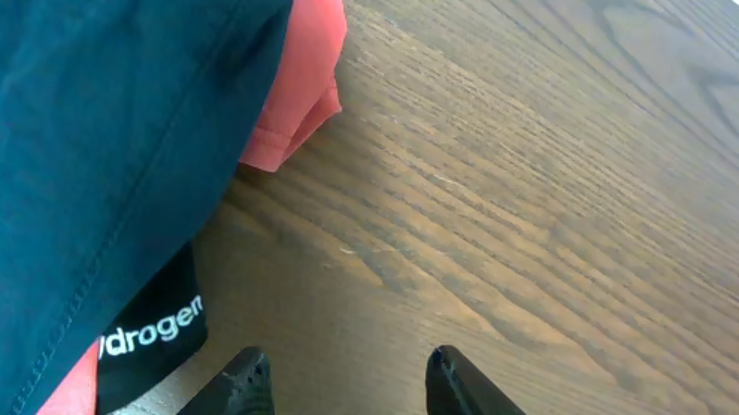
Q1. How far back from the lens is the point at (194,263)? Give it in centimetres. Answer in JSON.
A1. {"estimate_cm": 19}

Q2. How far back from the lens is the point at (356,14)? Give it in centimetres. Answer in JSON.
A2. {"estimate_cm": 27}

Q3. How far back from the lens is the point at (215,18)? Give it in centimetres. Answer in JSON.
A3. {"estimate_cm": 19}

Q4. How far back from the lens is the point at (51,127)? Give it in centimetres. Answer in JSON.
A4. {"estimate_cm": 16}

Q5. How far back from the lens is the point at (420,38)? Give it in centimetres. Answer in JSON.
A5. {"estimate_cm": 28}

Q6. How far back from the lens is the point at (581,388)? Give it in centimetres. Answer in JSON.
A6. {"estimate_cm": 28}

